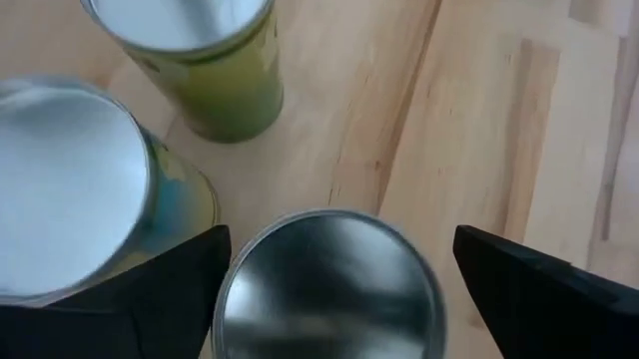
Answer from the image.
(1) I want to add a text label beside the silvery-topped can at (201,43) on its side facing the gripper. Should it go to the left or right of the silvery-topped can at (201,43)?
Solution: right
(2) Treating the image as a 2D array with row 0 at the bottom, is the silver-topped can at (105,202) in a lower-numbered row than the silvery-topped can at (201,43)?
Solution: yes
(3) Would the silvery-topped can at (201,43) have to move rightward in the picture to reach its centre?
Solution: yes
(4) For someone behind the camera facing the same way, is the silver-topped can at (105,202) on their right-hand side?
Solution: no
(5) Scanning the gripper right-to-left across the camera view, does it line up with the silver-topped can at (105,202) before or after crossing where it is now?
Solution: after
